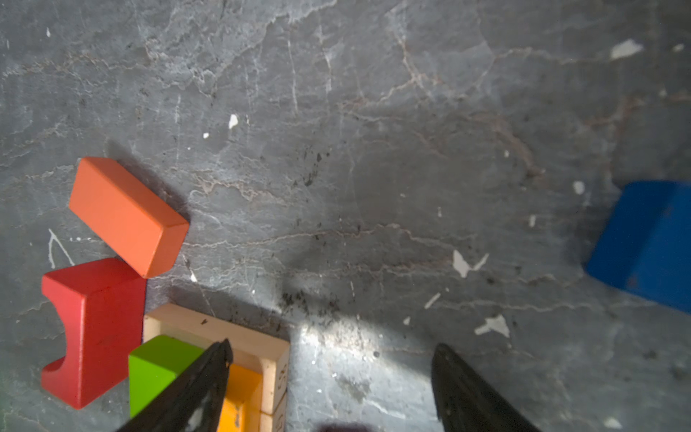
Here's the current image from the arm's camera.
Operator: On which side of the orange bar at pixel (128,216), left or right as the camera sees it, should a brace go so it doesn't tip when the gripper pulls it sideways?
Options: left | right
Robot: right
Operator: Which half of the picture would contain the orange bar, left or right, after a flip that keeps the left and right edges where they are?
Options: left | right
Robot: left
